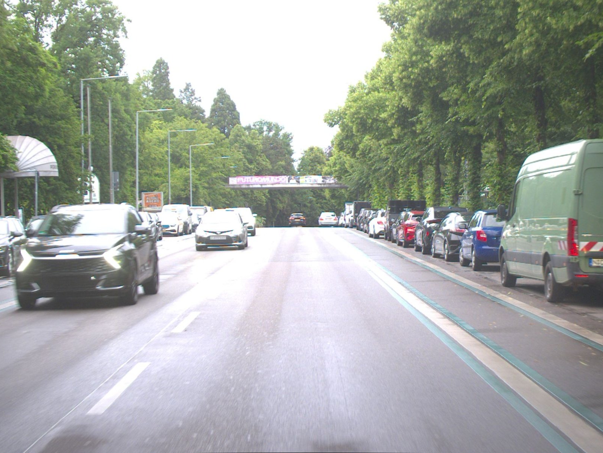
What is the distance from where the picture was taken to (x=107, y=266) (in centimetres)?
2033

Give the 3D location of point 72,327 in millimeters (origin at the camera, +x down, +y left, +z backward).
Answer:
(1305, 2968, -16741)

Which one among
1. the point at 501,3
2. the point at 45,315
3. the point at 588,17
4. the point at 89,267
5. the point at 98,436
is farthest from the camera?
the point at 501,3

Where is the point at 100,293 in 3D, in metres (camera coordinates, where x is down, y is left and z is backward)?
(1.03, 3.15, -20.23)

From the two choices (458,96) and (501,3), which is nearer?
(501,3)

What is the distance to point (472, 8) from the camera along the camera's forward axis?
117 ft

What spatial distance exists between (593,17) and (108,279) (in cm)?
1564

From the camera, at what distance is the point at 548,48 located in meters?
31.2

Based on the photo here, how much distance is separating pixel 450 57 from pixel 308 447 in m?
35.3

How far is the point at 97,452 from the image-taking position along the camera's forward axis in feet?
26.5

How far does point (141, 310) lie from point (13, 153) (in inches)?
1200

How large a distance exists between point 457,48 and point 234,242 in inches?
465

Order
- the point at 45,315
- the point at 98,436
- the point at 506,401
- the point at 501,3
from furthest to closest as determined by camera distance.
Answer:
the point at 501,3, the point at 45,315, the point at 506,401, the point at 98,436

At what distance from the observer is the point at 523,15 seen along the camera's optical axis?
32759 millimetres

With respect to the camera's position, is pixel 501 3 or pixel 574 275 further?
pixel 501 3

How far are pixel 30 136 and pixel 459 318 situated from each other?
36.8 metres

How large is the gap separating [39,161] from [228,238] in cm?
881

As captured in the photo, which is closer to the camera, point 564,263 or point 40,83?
point 564,263

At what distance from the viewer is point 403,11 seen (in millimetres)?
54951

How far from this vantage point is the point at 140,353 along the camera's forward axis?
13500mm

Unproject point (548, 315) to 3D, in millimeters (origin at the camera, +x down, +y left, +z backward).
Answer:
(1289, -3606, -18861)

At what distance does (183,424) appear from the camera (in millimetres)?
9134

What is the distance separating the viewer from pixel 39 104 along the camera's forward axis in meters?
61.0
